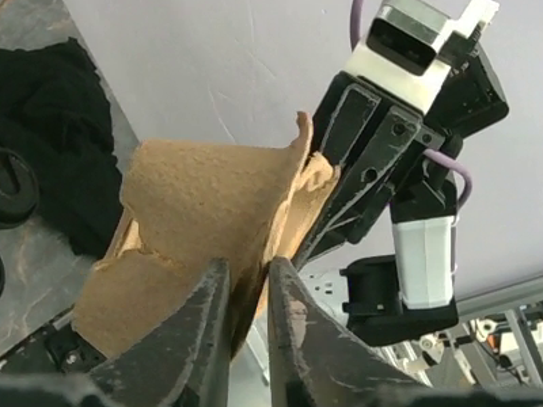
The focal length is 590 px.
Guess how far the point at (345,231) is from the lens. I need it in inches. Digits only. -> 15.6
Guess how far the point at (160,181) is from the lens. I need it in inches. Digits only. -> 6.5
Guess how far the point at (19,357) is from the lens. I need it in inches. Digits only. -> 25.8
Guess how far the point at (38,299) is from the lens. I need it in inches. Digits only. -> 27.7
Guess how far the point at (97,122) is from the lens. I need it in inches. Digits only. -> 30.8
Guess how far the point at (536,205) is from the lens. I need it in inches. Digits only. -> 32.7
